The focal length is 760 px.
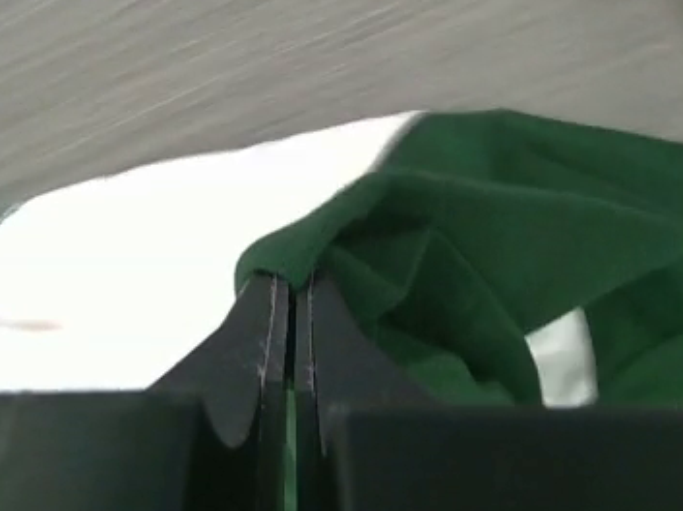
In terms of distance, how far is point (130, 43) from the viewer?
0.402m

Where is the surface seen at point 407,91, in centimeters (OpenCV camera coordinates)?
(3.0, -7.5, 34.4)

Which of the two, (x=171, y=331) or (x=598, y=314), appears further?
(x=171, y=331)

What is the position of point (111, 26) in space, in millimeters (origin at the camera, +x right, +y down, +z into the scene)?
(-129, -128, 408)

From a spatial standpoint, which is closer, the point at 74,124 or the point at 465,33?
the point at 465,33

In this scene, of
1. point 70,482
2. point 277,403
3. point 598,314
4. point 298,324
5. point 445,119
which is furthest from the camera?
point 445,119

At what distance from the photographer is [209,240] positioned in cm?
33.3

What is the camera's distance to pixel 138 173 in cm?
36.2

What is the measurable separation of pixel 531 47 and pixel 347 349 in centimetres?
26.1

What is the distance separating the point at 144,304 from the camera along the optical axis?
346 millimetres

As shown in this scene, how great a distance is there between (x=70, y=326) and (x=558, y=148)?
0.776ft

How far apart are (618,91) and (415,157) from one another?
0.295 feet

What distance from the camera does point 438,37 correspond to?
342mm

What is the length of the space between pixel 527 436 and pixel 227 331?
0.075 meters

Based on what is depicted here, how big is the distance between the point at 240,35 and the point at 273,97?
0.133 ft

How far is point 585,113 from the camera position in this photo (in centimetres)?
31.6

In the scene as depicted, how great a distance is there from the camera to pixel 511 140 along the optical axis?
1.024 feet

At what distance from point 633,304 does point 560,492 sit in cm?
27.5

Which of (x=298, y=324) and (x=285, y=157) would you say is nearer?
(x=298, y=324)

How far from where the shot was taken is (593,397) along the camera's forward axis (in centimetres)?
29.1

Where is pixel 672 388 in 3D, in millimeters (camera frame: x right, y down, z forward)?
(121, 48, 285)

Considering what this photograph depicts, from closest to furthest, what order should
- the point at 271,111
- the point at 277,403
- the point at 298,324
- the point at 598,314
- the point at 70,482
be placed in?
the point at 70,482, the point at 277,403, the point at 298,324, the point at 598,314, the point at 271,111

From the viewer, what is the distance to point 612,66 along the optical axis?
12.39 inches
